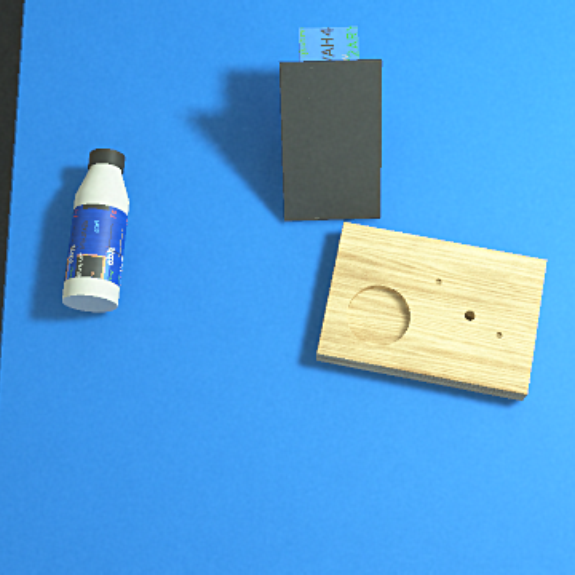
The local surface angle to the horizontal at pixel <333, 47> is 0°.
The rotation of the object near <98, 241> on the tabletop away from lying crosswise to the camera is 87°.
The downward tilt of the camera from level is 71°.
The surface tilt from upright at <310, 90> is 46°.
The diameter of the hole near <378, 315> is 5.1 cm.
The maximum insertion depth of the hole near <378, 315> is 0.8 cm.
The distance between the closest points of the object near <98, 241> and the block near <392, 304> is 16.5 cm.
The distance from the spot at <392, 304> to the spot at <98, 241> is 24.3 cm.
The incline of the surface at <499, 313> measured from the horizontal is 0°.
